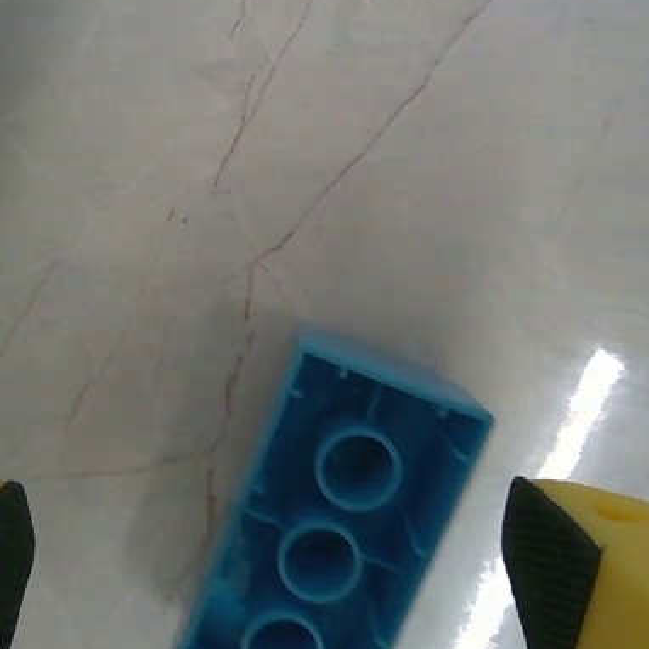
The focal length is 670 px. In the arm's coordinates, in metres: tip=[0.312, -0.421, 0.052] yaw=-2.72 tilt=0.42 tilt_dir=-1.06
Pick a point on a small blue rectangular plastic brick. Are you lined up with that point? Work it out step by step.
Small blue rectangular plastic brick: pixel (335, 525)
Spot straight below the gripper: (269, 489)
Gap right in the picture ≈ 0.010 m
Gap up in the picture ≈ -0.005 m
Picture right, in the arm's axes = (cos(yaw), sin(yaw)) = (cos(-2.72), sin(-2.72)) = (-0.912, -0.409)
Picture up, in the arm's axes = (-sin(yaw), cos(yaw)) = (0.409, -0.912)
Move = gap right * picture right + gap up * picture up = 0.010 * (-0.912, -0.409) + (-0.005) * (0.409, -0.912) = (-0.011, 0.000) m
New position = tip + move = (0.312, -0.421) + (-0.011, 0.000) = (0.301, -0.421) m
Length of the move = sqrt((-0.011)^2 + 0.000^2) = 0.011 m
Lined up (within 0.02 m)? 0.011 < 0.02, so yes
